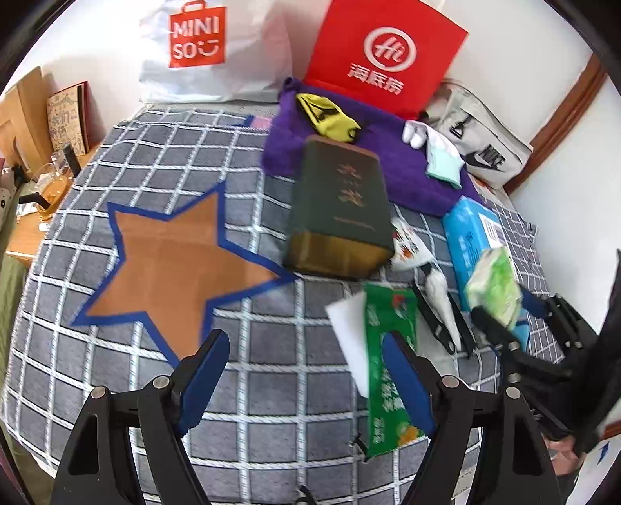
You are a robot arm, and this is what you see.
lens-to-spot at (118, 266) distance = 16 cm
the spot at (330, 252) distance from lens = 18 cm
additional distance the purple towel located at (404, 170) beyond the spot at (352, 189) = 15 cm
foreground pick, the spot at (288, 329) vs the spot at (210, 403) = the spot at (210, 403)
the spot at (174, 142) distance from lens = 24 cm
the spot at (146, 174) camera depth = 21 cm
the spot at (118, 266) distance from the spot at (352, 189) = 21 cm
